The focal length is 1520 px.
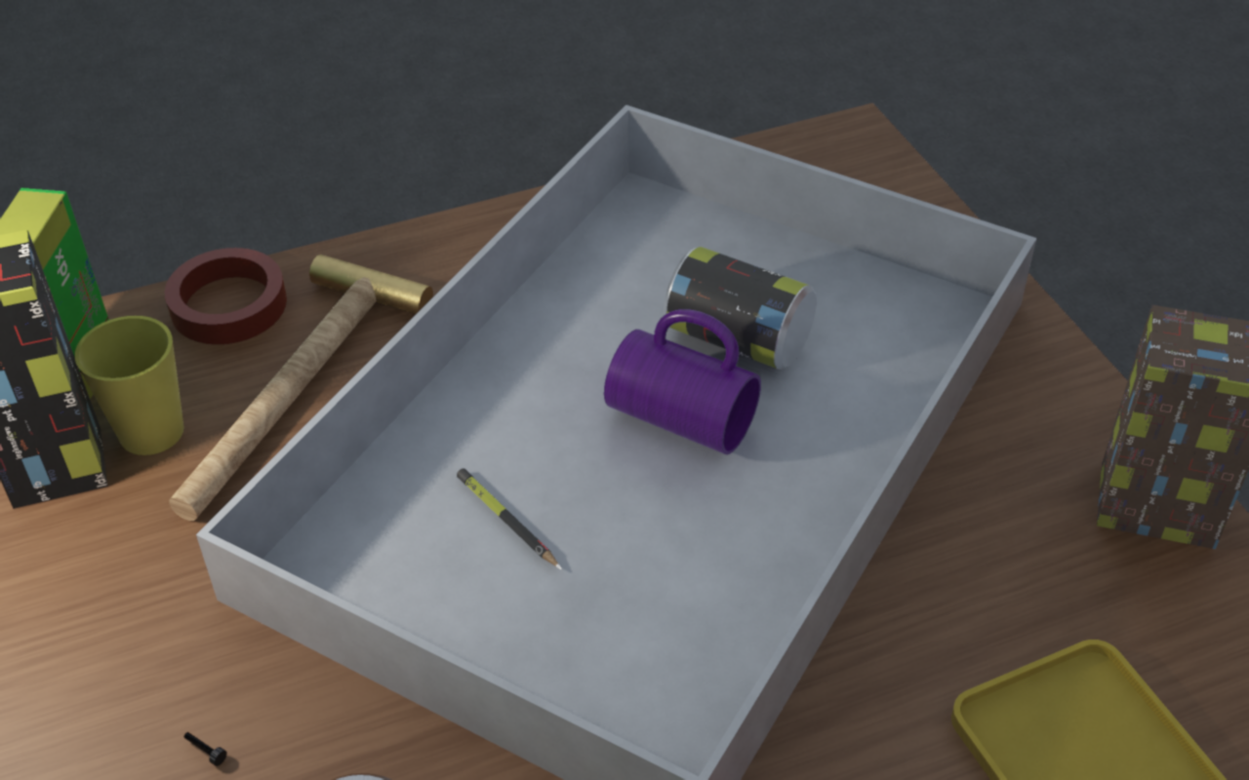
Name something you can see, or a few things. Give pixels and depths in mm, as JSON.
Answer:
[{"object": "mug", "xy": [684, 384], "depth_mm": 1179}]

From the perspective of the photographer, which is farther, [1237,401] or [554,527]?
[554,527]

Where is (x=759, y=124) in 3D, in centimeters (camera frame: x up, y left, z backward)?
(45.9, -23.3, -263.3)

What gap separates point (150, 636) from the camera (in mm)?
1095

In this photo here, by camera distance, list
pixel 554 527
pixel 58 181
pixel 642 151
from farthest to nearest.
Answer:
pixel 58 181 > pixel 642 151 > pixel 554 527

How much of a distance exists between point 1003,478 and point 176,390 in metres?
0.65

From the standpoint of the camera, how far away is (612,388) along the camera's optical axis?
3.952ft

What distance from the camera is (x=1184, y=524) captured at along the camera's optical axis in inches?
44.60

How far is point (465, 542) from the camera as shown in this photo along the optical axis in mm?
1150

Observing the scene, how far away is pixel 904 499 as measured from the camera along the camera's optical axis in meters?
1.17

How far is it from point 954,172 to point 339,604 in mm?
1757

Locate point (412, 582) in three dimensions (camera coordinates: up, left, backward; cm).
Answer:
(-14.2, 15.6, -112.4)

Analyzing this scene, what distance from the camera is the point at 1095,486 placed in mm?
1189

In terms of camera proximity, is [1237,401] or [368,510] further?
[368,510]

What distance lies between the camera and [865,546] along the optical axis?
1102 millimetres

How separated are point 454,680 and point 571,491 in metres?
0.23

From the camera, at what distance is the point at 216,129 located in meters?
2.64

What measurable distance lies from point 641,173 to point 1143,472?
576mm
